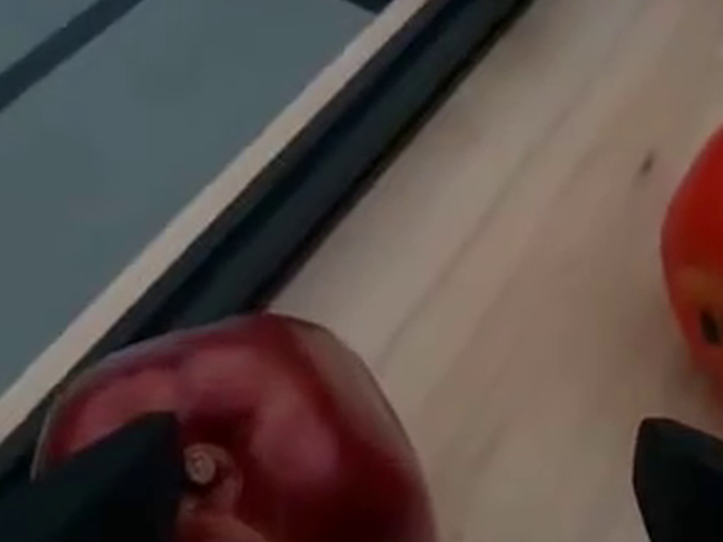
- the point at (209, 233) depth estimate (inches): 7.9
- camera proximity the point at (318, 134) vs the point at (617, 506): point at (617, 506)
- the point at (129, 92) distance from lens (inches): 54.4
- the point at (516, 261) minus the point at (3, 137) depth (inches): -44.1
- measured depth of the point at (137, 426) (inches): 3.9
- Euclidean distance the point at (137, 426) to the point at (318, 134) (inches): 5.4
